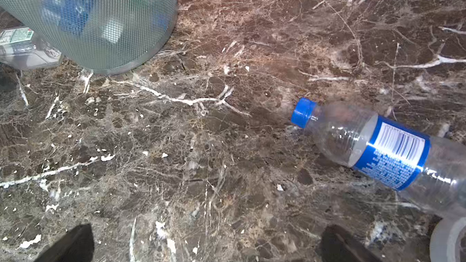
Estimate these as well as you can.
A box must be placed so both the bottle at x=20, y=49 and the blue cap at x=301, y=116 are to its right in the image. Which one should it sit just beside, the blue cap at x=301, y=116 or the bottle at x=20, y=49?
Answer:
The bottle
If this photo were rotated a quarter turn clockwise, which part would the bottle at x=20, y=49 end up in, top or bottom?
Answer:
Top
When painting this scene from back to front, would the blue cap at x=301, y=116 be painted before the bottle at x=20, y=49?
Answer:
No
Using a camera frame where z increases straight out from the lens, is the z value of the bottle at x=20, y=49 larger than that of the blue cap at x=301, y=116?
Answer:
Yes
